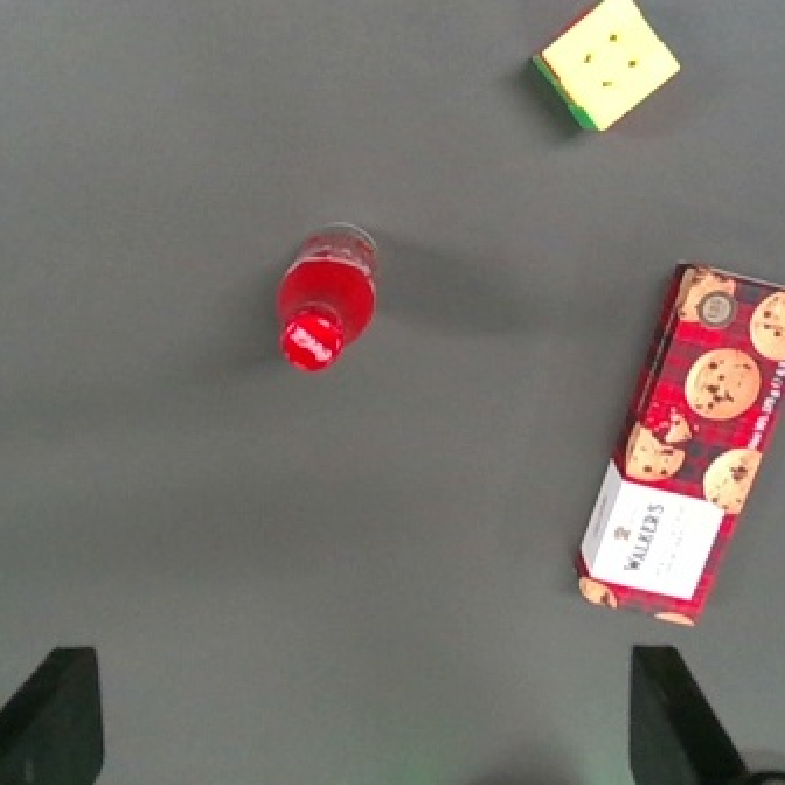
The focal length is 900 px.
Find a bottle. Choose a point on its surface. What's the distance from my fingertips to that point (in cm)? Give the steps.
Where the fingertips would meet: at (356, 662), depth: about 15.5 cm
Bottle: at (325, 295), depth: about 44.7 cm
Forward = object depth - fingertip depth = 44.7 - 15.5 = 29.2 cm
Right of the fingertips: about -3.4 cm
Down from the fingertips: about -8.2 cm
Total distance = sqrt(forward^2 + right^2 + down^2) = sqrt(29.2^2 + (-3.4)^2 + (-8.2)^2) = 30.5 cm
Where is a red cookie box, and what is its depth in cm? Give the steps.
Position in the image: (732, 335)
Edges: (638, 606), (751, 279)
Span in pixels = sqrt((751 - 638)^2 + (606 - 279)^2) = 346 px
Real span: about 23.4 cm
Depth = focal length * real span / span in pixels = 900 * 23.4 / 346 = 60.9 cm
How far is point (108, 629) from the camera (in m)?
0.666
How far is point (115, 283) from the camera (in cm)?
59.2
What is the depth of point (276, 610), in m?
0.662
